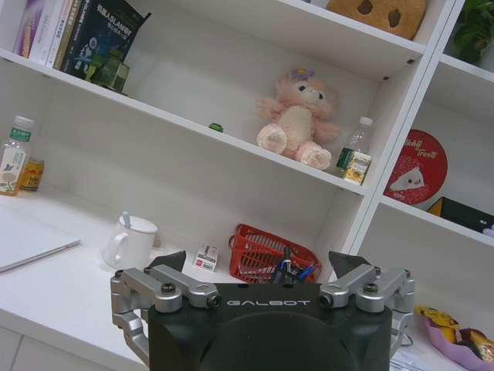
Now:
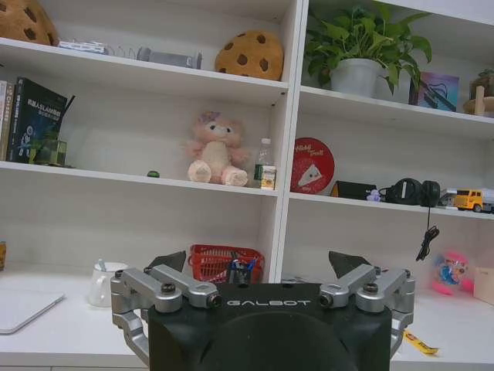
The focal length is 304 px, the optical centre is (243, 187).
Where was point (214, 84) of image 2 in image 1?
[321, 30]
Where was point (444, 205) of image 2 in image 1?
out of view
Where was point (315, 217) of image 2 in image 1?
[396, 233]
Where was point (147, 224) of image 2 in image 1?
[195, 185]
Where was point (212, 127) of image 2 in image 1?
[301, 89]
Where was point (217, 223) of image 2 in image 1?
[274, 206]
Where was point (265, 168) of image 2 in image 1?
[356, 155]
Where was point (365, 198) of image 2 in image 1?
[479, 229]
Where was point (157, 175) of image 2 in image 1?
[221, 129]
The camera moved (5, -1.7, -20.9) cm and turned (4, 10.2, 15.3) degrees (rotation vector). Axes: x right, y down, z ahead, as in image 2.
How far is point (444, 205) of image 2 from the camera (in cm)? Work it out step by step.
Same point in image 1: out of view, so can't triangulate
Estimated depth ≈ 115.1 cm
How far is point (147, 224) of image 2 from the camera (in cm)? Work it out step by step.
Same point in image 1: (195, 185)
Lens distortion: small
With the camera's turn undone = (195, 185) rotated by (-4, -10.2, -15.3) degrees = (142, 227)
Parallax in x = 142 - 147 = -5 px, too small to triangulate
Estimated depth ≈ 112.9 cm
